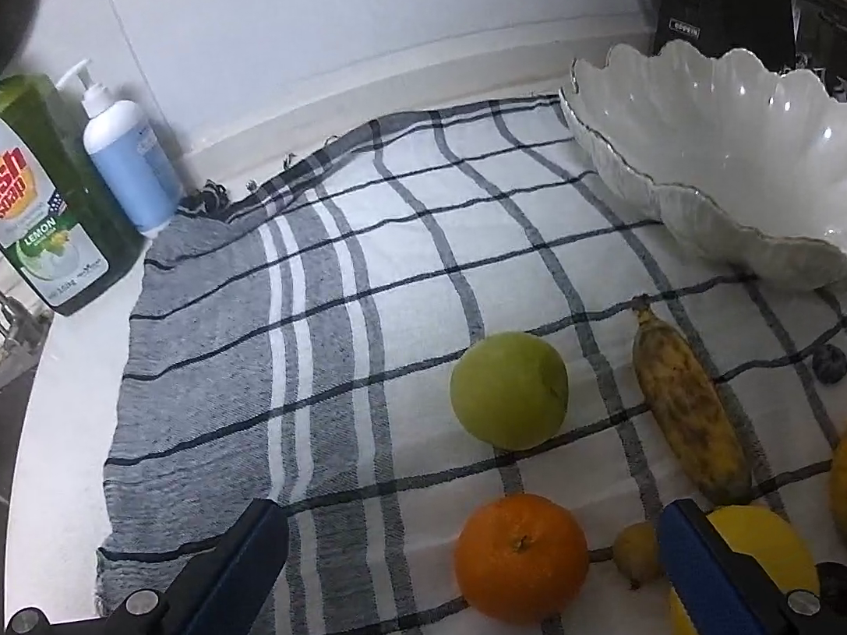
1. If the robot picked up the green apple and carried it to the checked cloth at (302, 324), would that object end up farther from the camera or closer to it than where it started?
farther
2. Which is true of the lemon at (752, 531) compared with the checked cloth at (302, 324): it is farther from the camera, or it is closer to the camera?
closer
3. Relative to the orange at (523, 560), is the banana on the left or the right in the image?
right
